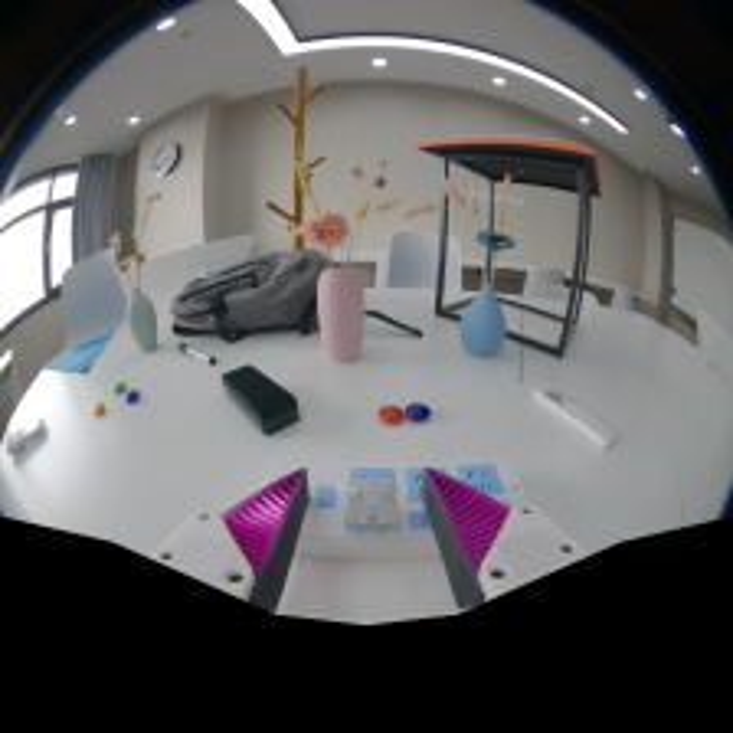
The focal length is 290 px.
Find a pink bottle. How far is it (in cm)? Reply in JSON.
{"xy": [338, 289], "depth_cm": 43.4}
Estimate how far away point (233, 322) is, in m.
0.569
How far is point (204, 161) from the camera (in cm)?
170.8
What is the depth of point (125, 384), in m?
0.380
